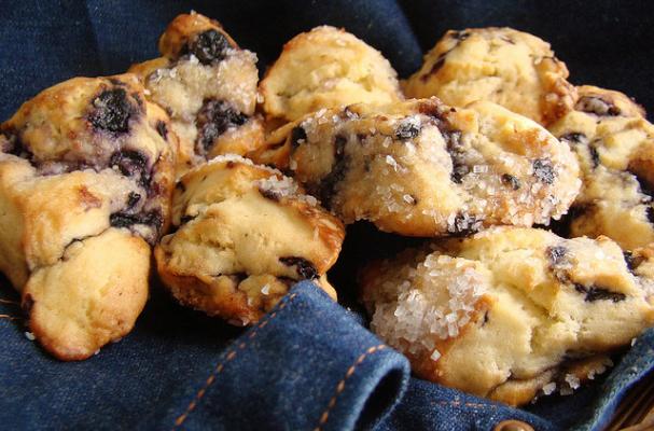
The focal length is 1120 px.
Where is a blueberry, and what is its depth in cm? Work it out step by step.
Location: (217, 122)
Opposite edges: (196, 146), (232, 107)
Apparent size = √((232 − 196)² + (146 − 107)²) = 53 px
True size ≈ 1.5 cm
Distance = focal length × true size ÷ apparent size = 1120 × 1.5 ÷ 53 = 31.7 cm
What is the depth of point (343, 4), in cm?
37.9
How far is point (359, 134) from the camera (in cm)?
28.0
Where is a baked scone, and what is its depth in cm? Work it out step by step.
Location: (429, 166)
Opposite edges: (264, 153), (578, 179)
Apparent size = √((578 − 264)² + (179 − 153)²) = 315 px
True size ≈ 7.9 cm
Distance = focal length × true size ÷ apparent size = 1120 × 7.9 ÷ 315 = 28.1 cm
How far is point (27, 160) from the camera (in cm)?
29.3
